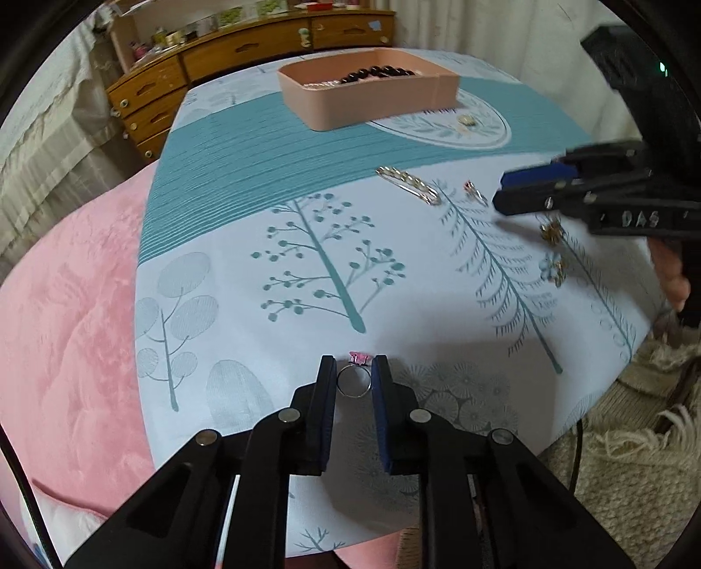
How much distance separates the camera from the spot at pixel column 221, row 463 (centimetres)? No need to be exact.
about 6 centimetres
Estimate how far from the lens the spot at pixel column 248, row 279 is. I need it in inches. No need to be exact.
about 6 inches
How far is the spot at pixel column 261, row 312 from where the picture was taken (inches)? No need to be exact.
about 6 inches
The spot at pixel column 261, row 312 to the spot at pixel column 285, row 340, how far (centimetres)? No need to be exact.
about 2 centimetres
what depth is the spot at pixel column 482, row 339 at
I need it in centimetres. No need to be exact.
about 14 centimetres
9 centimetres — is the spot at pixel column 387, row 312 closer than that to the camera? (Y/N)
N
